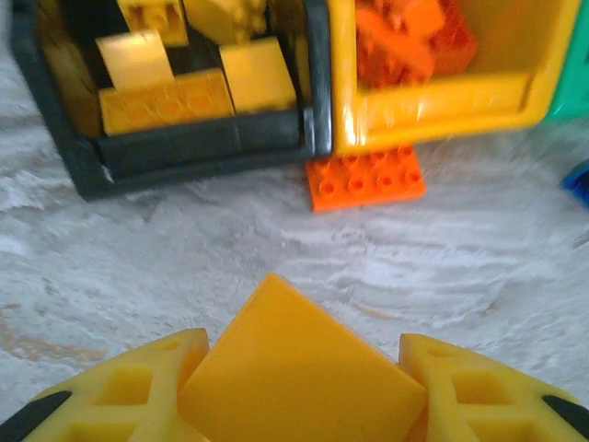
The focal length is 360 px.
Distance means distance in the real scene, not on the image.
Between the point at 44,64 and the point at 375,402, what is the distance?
15.7 centimetres

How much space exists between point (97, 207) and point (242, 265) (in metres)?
0.08

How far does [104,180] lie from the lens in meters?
0.16

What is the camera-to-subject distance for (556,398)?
60 millimetres

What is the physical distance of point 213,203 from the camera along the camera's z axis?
19.7 cm

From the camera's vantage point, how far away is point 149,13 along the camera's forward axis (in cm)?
20.1

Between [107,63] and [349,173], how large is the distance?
5.51 inches

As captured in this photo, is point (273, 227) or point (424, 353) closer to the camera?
point (424, 353)

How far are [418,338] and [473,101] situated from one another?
14.7cm

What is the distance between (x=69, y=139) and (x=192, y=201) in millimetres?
65

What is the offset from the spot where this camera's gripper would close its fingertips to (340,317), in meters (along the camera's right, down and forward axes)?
(0.020, 0.013, 0.089)

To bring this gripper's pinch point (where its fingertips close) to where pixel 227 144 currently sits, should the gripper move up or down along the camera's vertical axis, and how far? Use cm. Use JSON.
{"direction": "up", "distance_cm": 7.1}

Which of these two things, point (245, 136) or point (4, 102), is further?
point (4, 102)

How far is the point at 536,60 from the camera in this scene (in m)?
0.18

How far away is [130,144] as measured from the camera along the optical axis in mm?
156

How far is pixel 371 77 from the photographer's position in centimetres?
21.3

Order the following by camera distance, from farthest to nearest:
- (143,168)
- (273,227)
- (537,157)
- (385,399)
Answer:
(537,157)
(273,227)
(143,168)
(385,399)

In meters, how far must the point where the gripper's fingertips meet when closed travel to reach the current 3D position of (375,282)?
0.10

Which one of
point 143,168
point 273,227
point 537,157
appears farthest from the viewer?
point 537,157

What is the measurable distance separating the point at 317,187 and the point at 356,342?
12.9 centimetres

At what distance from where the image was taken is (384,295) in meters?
0.19

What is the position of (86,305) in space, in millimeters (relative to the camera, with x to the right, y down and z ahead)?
(-104, 41, 174)

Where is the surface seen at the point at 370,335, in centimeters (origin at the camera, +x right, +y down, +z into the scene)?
(3.6, 5.7, 18.0)

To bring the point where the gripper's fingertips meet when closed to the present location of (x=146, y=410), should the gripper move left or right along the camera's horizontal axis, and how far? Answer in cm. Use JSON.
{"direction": "left", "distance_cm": 2.6}

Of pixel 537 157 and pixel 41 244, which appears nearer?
pixel 41 244

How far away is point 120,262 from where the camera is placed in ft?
0.60

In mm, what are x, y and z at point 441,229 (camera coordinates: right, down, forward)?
(80, 5, 202)
